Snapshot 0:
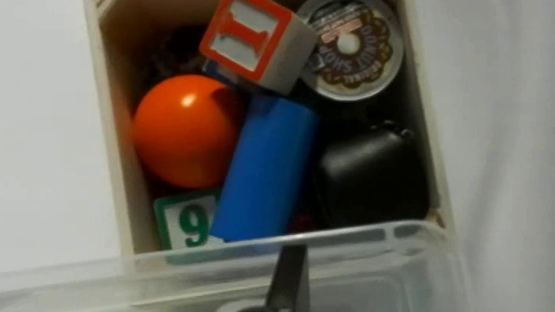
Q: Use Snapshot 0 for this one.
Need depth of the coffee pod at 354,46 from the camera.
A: 23.7 cm
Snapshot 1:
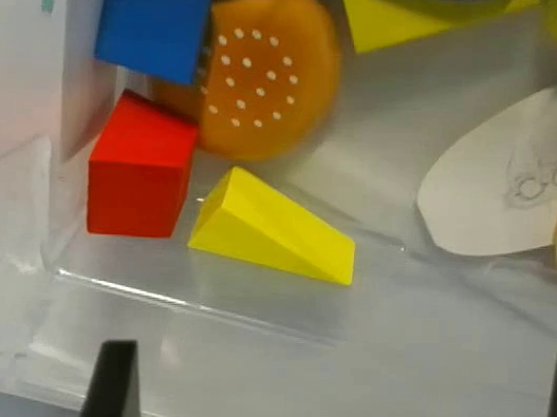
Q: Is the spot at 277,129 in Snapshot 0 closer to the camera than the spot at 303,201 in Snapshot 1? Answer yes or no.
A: Yes
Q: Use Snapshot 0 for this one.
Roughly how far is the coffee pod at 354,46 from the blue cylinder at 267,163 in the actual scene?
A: 6.3 cm
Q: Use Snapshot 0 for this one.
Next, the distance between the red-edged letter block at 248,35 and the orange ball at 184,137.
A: 4.9 cm
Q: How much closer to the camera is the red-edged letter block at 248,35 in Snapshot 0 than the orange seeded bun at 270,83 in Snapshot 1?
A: 6.7 cm
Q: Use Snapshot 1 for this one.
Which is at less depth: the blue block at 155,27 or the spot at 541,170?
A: The blue block at 155,27
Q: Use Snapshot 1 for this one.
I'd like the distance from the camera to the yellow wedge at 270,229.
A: 30.0 cm
